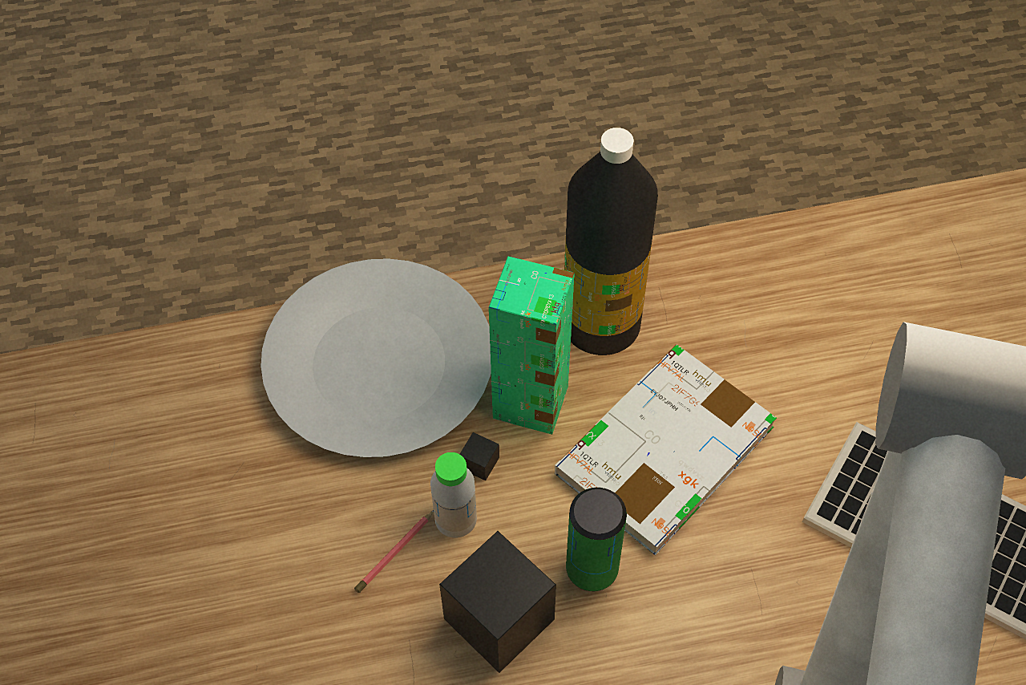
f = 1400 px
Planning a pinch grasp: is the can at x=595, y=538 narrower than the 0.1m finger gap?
yes
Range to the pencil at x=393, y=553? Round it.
1.4m
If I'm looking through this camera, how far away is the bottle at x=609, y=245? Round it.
1.4m
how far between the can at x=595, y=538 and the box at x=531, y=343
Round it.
0.2m
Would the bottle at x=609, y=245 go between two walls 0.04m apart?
no
